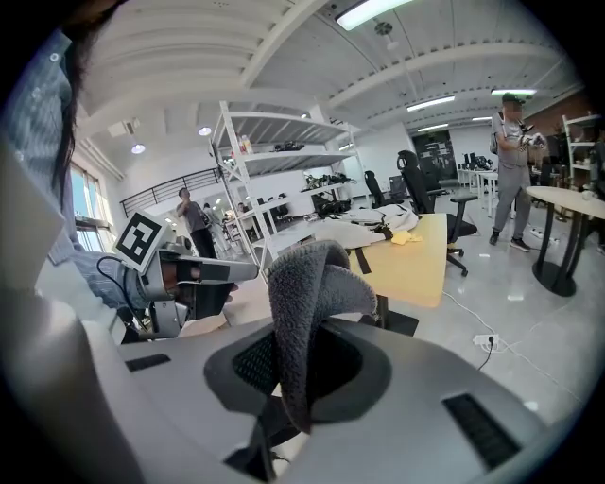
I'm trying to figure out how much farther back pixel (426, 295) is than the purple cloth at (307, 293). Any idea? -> Approx. 16.1 centimetres.
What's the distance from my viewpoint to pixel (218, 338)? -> Approx. 6.3 centimetres.
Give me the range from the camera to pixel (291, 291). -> Approx. 7.6 centimetres.
